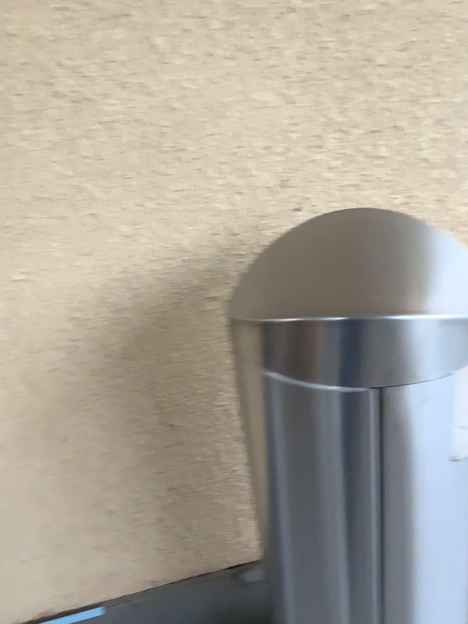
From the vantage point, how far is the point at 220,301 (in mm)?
1336

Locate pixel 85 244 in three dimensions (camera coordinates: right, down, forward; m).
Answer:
(-0.30, -0.14, 1.22)

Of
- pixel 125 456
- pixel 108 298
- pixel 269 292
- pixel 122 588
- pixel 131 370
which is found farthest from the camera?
pixel 122 588

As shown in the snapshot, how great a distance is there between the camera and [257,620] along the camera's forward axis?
1.54 m

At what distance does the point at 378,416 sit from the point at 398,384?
5cm

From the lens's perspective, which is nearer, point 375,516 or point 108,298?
point 375,516

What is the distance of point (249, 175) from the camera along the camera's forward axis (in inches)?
48.4

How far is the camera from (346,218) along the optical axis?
1.02 m

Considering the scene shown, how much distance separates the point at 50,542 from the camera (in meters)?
1.53

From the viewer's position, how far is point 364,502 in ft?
2.82

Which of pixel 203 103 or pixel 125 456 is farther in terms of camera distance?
pixel 125 456

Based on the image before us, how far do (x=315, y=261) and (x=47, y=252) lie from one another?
0.58 meters

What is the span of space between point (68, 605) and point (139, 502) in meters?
0.39

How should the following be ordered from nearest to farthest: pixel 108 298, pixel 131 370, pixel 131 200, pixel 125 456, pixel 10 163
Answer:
pixel 10 163, pixel 131 200, pixel 108 298, pixel 131 370, pixel 125 456

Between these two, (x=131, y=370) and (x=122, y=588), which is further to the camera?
(x=122, y=588)

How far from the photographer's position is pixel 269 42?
3.69 feet

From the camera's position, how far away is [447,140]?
128 cm

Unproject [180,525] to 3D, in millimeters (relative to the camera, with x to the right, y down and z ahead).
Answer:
(-142, 566, 1601)

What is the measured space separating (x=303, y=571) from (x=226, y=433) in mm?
574

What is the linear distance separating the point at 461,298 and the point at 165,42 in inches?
27.0

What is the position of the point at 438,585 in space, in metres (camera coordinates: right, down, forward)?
(0.32, 0.43, 0.96)

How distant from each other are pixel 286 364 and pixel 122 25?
0.67 metres

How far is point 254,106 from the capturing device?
3.84 ft
